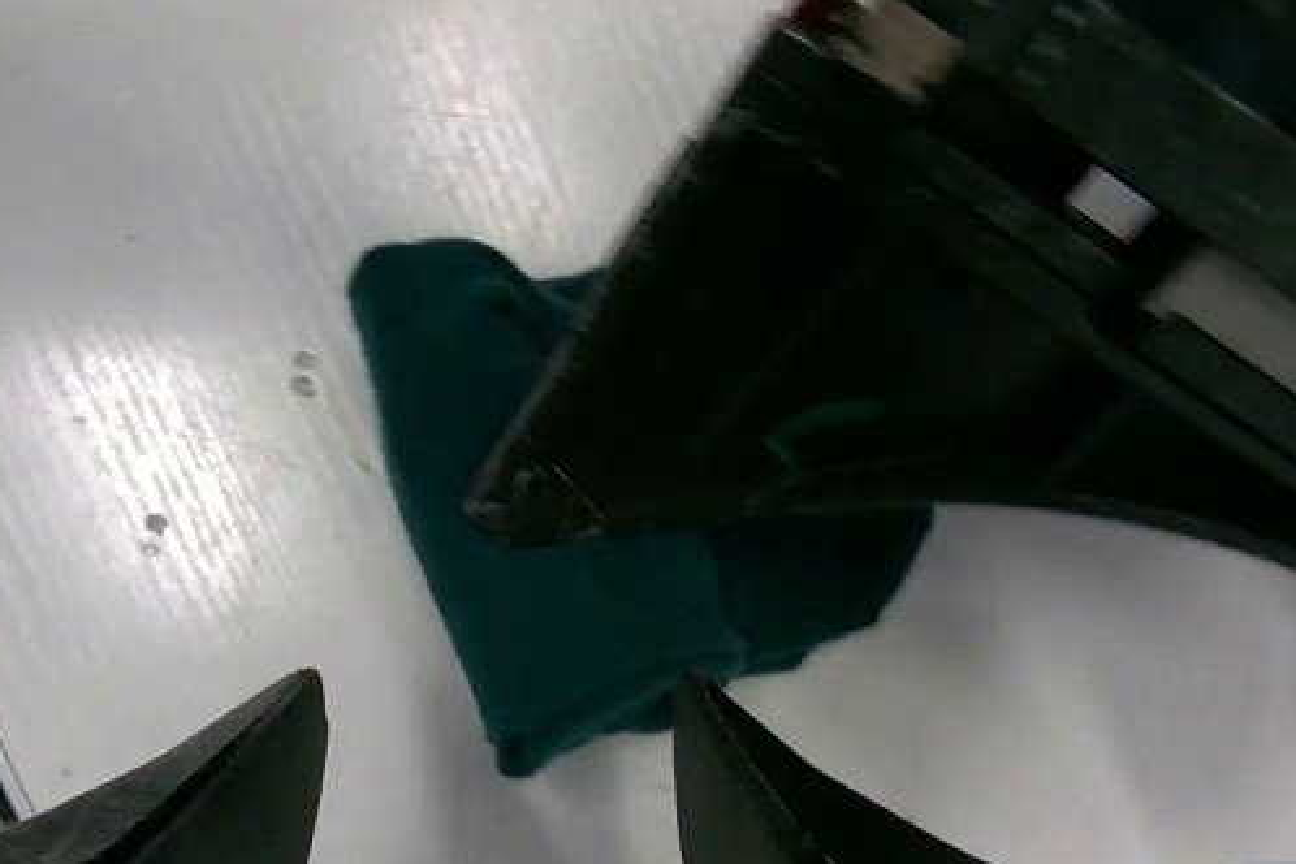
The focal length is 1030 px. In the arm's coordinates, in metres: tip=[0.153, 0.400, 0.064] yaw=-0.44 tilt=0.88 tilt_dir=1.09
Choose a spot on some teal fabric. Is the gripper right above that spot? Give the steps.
Teal fabric: pixel (576, 638)
Where the gripper would land: (494, 685)
Gap right in the image ≈ 0.014 m
Gap up in the image ≈ 0.009 m
Image right, in the arm's axes = (cos(yaw), sin(yaw)) = (cos(-0.44), sin(-0.44)) = (0.905, -0.426)
Image up, in the arm's axes = (-sin(yaw), cos(yaw)) = (0.426, 0.905)
Move = gap right × image right + gap up × image up = 0.014 × (0.905, -0.426) + 0.009 × (0.426, 0.905) = (0.017, 0.002) m
New position = tip + move = (0.153, 0.400) + (0.017, 0.002) = (0.170, 0.402) m
Length of the move = √(0.017² + 0.002²) = 0.017 m
Lined up (within 0.02 m)? 0.017 < 0.02, so yes
